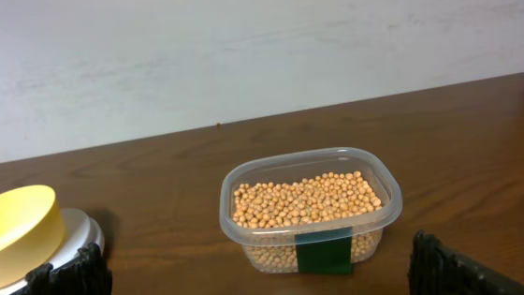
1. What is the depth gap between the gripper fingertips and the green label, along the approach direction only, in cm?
13.3 centimetres
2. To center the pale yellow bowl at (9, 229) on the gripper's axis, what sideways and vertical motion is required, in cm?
left 27.4 centimetres, then down 13.7 centimetres
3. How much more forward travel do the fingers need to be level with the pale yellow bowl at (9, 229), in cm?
20.4 centimetres
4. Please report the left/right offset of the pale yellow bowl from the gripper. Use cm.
left 27.4 centimetres
